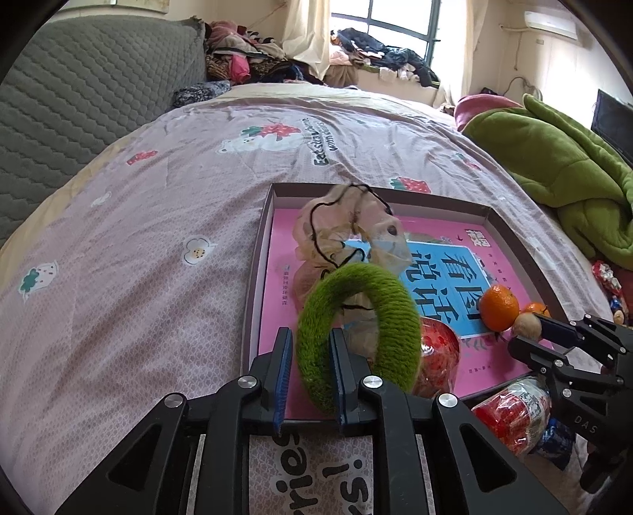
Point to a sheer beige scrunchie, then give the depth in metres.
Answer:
[348,234], 0.166 metres

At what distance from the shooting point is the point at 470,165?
443 mm

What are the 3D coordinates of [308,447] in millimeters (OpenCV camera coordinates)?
(-2, 101, 115)

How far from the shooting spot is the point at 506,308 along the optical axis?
154 millimetres

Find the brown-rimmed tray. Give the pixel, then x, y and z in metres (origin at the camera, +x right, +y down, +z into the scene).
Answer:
[253,297], at (-0.040, 0.017, 0.159)

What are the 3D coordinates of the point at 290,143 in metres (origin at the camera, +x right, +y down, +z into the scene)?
(-0.039, -0.226, 0.389)

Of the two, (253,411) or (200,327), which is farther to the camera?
(200,327)

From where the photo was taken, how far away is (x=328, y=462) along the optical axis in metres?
0.108

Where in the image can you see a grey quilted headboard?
(79, 87)

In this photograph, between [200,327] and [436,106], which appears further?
[436,106]

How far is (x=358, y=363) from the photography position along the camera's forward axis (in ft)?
0.301

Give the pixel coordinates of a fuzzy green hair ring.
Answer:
[356,329]

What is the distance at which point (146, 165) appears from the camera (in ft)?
1.052

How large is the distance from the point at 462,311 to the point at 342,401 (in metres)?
0.166

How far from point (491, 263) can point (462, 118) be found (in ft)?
2.351

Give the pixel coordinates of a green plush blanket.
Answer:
(554, 166)

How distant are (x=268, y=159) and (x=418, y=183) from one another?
0.239 m

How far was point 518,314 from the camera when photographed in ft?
0.507

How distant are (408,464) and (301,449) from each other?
9.4cm

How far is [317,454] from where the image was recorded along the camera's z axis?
0.111 metres

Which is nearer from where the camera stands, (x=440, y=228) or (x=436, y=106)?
(x=440, y=228)

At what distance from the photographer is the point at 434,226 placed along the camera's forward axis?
26.6 cm
